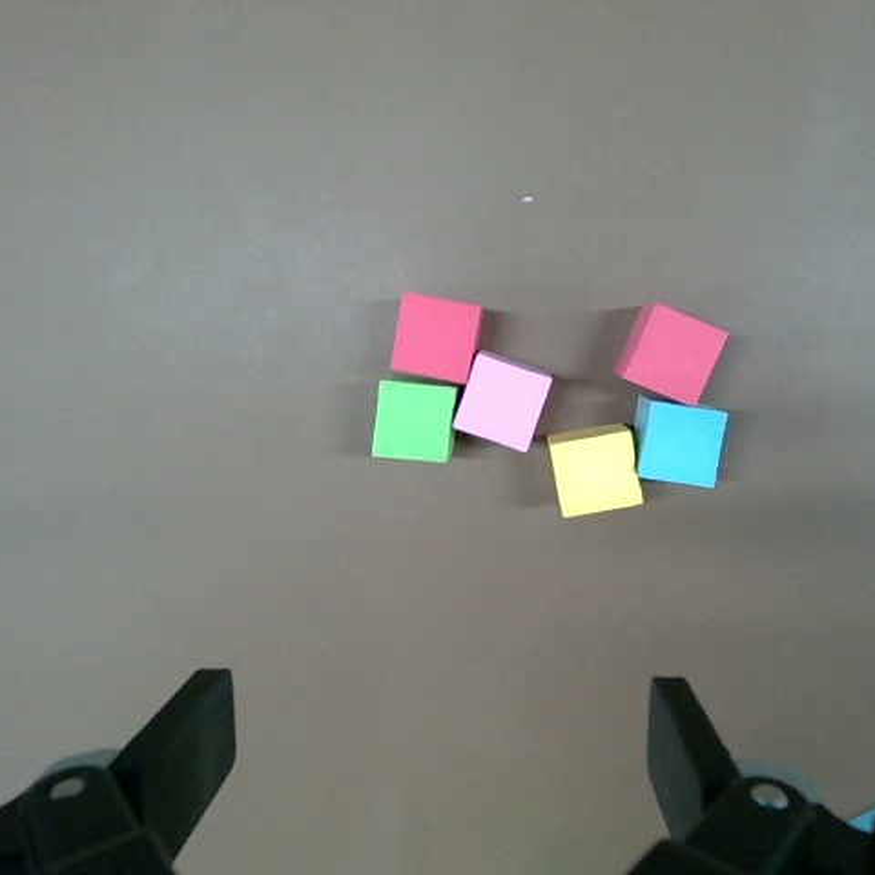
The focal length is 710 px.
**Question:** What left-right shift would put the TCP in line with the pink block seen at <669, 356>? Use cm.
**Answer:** 14.6 centimeters to the right, roughly.

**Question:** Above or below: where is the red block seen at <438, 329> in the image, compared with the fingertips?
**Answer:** The red block seen at <438, 329> appears above the fingertips in the image.

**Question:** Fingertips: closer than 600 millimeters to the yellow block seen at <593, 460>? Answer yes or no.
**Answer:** yes

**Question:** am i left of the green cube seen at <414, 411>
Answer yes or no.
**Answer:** no

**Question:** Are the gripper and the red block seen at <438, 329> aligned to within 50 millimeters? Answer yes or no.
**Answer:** no

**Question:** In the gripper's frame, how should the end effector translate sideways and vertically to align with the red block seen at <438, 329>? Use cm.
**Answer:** The in-plane displacement from the gripper axis to the red block seen at <438, 329> amounts to 2.7 centimeters to the left and 11.7 centimeters up.

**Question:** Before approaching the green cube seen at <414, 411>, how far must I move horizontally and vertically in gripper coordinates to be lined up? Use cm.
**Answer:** The sideways and vertical offset from the gripper's axis to the green cube seen at <414, 411> is 4.6 centimeters to the left and 5.5 centimeters up.

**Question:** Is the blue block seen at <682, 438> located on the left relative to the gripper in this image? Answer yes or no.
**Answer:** no

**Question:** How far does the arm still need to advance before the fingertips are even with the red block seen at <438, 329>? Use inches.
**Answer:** 15.1 inches.

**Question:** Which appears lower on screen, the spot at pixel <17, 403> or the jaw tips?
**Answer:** The jaw tips are lower in the picture.

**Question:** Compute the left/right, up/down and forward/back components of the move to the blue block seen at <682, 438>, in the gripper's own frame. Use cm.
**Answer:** You'd move 15.8 centimeters to the right, 3.5 centimeters up and 37.6 centimeters forward.

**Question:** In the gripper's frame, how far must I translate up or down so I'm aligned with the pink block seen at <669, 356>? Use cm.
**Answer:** Shift 9.6 centimeters up.

